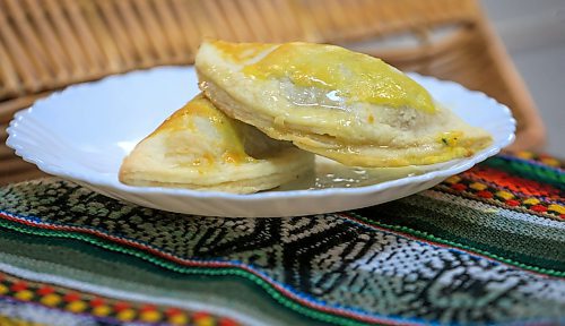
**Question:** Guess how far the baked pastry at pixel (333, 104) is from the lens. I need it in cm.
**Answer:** 41.8

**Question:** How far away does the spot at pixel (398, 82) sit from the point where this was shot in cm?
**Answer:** 42.9

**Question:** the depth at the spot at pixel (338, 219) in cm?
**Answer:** 41.5

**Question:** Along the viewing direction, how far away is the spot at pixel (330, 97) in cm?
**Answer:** 41.8

